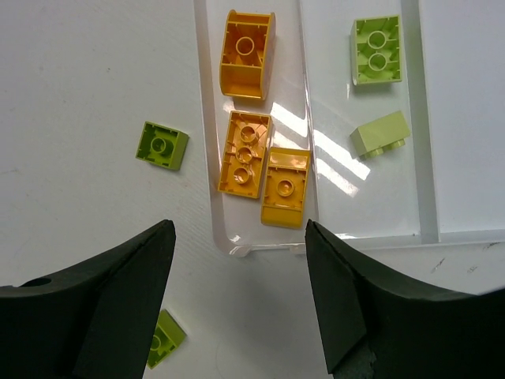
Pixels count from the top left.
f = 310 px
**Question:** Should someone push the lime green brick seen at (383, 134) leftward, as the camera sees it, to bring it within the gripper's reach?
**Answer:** Yes

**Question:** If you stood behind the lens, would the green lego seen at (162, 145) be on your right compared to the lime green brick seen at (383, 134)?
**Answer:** No

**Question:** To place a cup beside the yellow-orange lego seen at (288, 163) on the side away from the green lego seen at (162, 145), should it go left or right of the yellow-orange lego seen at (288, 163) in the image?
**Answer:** Right

